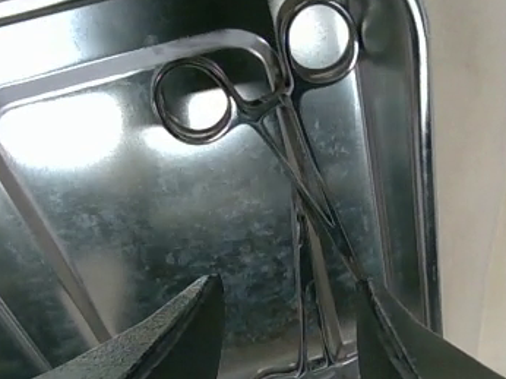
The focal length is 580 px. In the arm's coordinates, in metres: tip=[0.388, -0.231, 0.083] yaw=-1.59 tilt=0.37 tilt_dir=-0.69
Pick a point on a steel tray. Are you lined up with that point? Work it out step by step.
Steel tray: pixel (95, 201)
Going straight down, the gripper lands at: (256, 172)
Gap right in the picture: about -0.055 m
Gap up in the picture: about -0.005 m
Picture right, in the arm's axes = (cos(yaw), sin(yaw)) = (cos(-1.59), sin(-1.59)) = (-0.019, -1.000)
Picture up, in the arm's axes = (-sin(yaw), cos(yaw)) = (1.000, -0.019)
Move = gap right * picture right + gap up * picture up = -0.055 * (-0.019, -1.000) + (-0.005) * (1.000, -0.019) = (-0.004, 0.055) m
Goal = tip + move = (0.388, -0.231) + (-0.004, 0.055) = (0.384, -0.176) m
Distance to move = sqrt((-0.004)^2 + 0.055^2) = 0.055 m
Lined up (within 0.02 m)? 0.055 >= 0.02, so no
